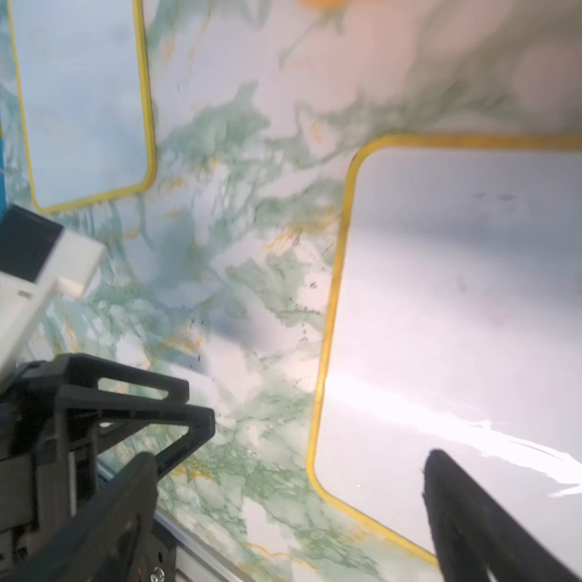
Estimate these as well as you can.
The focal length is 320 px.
How far in front of the end effector tip, along its axis, is the whiteboard @ 526,334? Roughly is fine.
Answer:
6 cm
How far should you strafe to line up with the whiteboard @ 526,334? Roughly is fine.
Answer:
12 cm to the right
